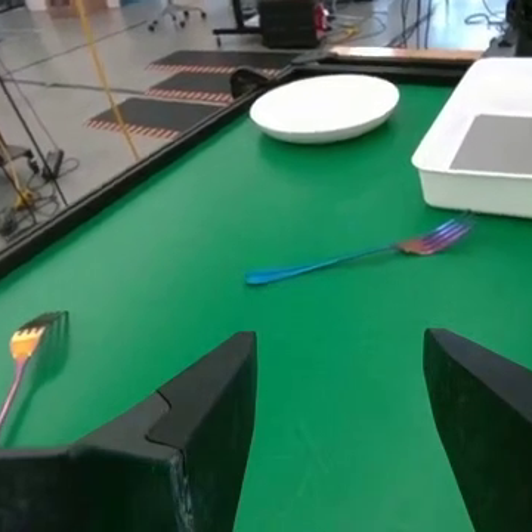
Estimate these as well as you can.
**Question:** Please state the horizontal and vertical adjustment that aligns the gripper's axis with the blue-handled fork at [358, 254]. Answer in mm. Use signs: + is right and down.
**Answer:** 44, 74

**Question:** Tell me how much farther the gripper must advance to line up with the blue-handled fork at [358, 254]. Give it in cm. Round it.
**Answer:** 31

